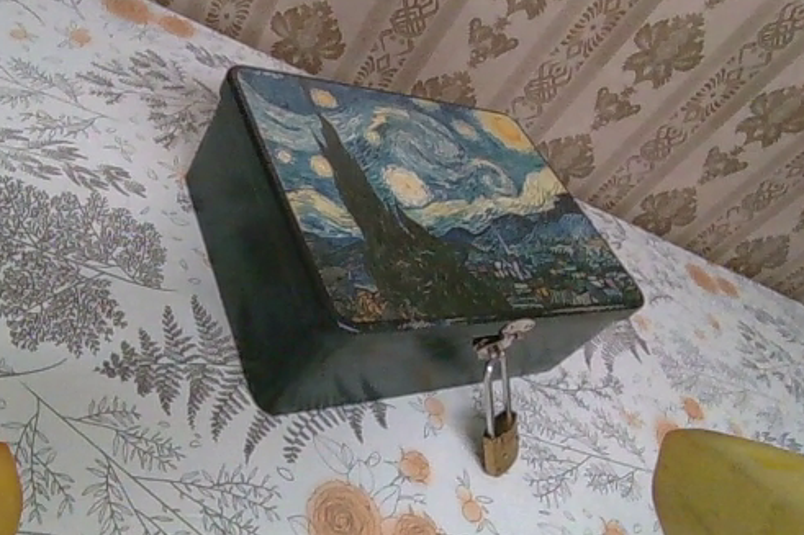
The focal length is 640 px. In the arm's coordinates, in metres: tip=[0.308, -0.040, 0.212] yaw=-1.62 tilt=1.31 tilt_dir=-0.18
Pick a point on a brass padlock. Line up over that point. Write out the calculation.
Brass padlock: at (500, 442)
Spot straight below the gripper: below the image
Error right in the image ≈ 0.190 m
Error up in the image ≈ 0.138 m
Image right, in the arm's axes = (cos(yaw), sin(yaw)) = (cos(-1.62), sin(-1.62)) = (-0.049, -0.999)
Image up, in the arm's axes = (-sin(yaw), cos(yaw)) = (0.999, -0.049)
Move = error right × image right + error up × image up = 0.190 × (-0.049, -0.999) + 0.138 × (0.999, -0.049) = (0.129, -0.197) m
New position = tip + move = (0.308, -0.040) + (0.129, -0.197) = (0.437, -0.237) m
Distance to move = √(0.129² + (-0.197)²) = 0.235 m
Lined up to begin with (within 0.02 m)? 0.235 ≥ 0.02, so no
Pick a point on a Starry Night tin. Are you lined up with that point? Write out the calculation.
Starry Night tin: at (434, 210)
Spot straight below the gripper: below the image
Error right in the image ≈ 0.117 m
Error up in the image ≈ 0.227 m
Image right, in the arm's axes = (cos(yaw), sin(yaw)) = (cos(-1.62), sin(-1.62)) = (-0.049, -0.999)
Image up, in the arm's axes = (-sin(yaw), cos(yaw)) = (0.999, -0.049)
Move = error right × image right + error up × image up = 0.117 × (-0.049, -0.999) + 0.227 × (0.999, -0.049) = (0.221, -0.128) m
New position = tip + move = (0.308, -0.040) + (0.221, -0.128) = (0.529, -0.168) m
Distance to move = √(0.221² + (-0.128)²) = 0.255 m
Lined up (within 0.02 m)? 0.255 ≥ 0.02, so no
